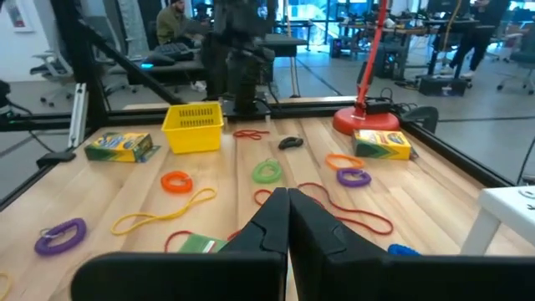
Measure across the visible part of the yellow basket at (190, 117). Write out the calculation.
Real size ~ 11.1 cm
Edges: (162, 131), (222, 125)
Size in the image = sqrt((222 - 162)**2 + (131 - 125)**2) = 60 px
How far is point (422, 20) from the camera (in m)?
3.646
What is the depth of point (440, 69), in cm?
388.5
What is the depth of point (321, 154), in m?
0.524
